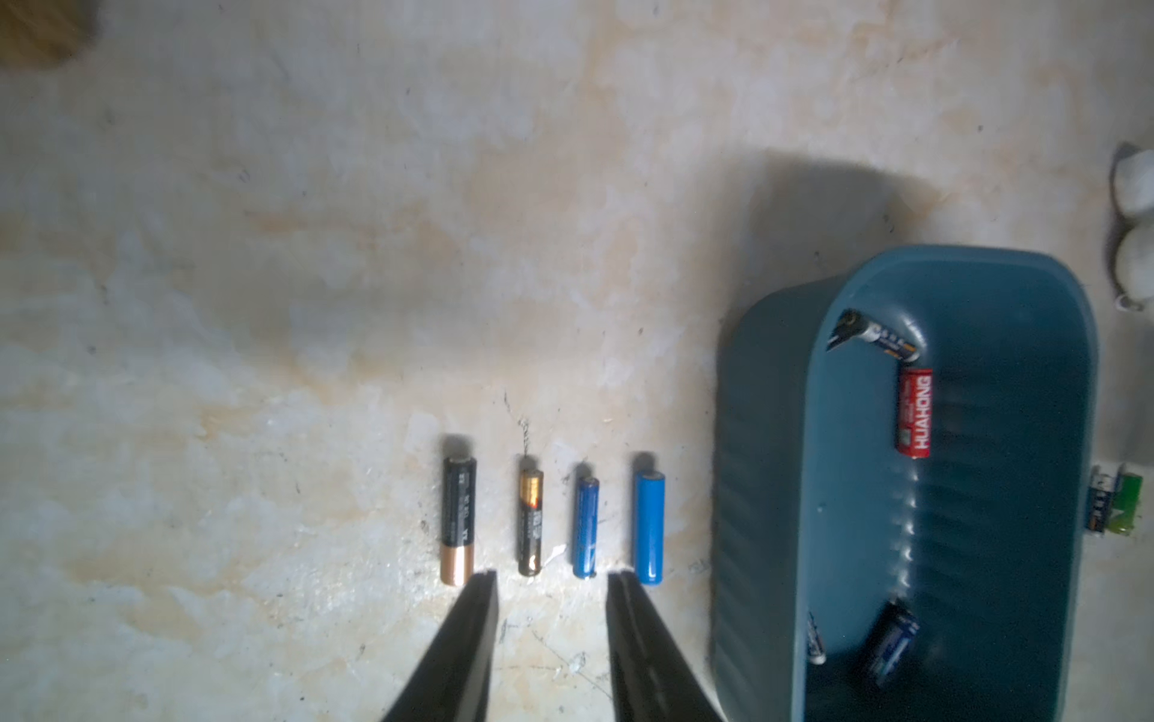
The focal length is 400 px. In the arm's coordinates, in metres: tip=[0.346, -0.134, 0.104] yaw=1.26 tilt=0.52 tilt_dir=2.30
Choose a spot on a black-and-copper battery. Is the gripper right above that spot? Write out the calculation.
Black-and-copper battery: at (458, 502)
Spot straight below the gripper: (510, 477)
Gap right in the image: about -0.023 m
Gap up in the image: about -0.004 m
Image right, in the arm's axes = (cos(yaw), sin(yaw)) = (cos(1.26), sin(1.26)) = (0.306, 0.952)
Image up, in the arm's axes = (-sin(yaw), cos(yaw)) = (-0.952, 0.306)
Move = gap right * image right + gap up * image up = -0.023 * (0.306, 0.952) + (-0.004) * (-0.952, 0.306) = (-0.003, -0.023) m
Target = tip + move = (0.346, -0.134) + (-0.003, -0.023) = (0.343, -0.157) m
Length of the move = sqrt((-0.003)^2 + (-0.023)^2) = 0.023 m
Lined up (within 0.02 m)? 0.023 >= 0.02, so no
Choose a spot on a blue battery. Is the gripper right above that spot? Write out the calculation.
Blue battery: at (651, 482)
Spot straight below the gripper: (510, 477)
Gap right in the image: about 0.063 m
Gap up in the image: about -0.004 m
Image right, in the arm's axes = (cos(yaw), sin(yaw)) = (cos(1.26), sin(1.26)) = (0.306, 0.952)
Image up, in the arm's axes = (-sin(yaw), cos(yaw)) = (-0.952, 0.306)
Move = gap right * image right + gap up * image up = 0.063 * (0.306, 0.952) + (-0.004) * (-0.952, 0.306) = (0.023, 0.059) m
Target = tip + move = (0.346, -0.134) + (0.023, 0.059) = (0.369, -0.075) m
Length of the move = sqrt(0.023^2 + 0.059^2) = 0.063 m
Lined up (within 0.02 m)? 0.063 >= 0.02, so no
